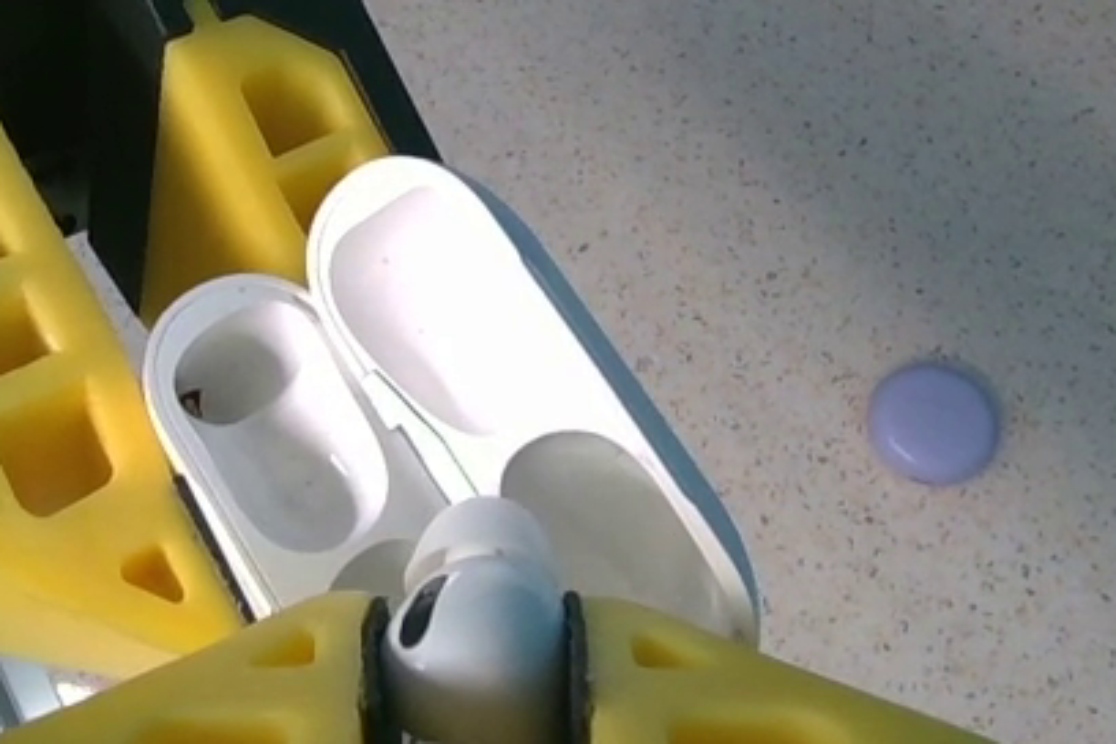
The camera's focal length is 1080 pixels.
**Question:** Which way, right or left, should the case @ (x=269, y=425) be shifted to be centred horizontally in the image?
**Answer:** right

**Question:** In comparison with the case @ (x=269, y=425), is the flat round purple disc positioned left or right in the photo?
**Answer:** right

**Question:** In comparison to the flat round purple disc, how is the case @ (x=269, y=425) placed relative to the camera: closer or farther?
**Answer:** closer

**Question:** Is the flat round purple disc under 6.9 centimeters across? Return a boolean.
**Answer:** true

